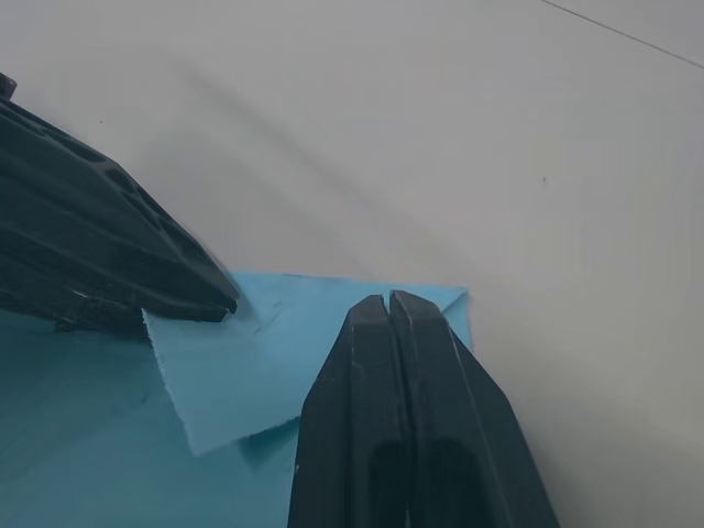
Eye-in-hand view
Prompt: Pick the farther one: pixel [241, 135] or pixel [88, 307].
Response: pixel [241, 135]

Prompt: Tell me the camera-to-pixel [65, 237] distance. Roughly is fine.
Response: 8 cm

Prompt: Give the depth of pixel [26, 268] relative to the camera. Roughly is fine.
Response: 8 cm

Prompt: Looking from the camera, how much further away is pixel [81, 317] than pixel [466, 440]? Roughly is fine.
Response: 3 cm

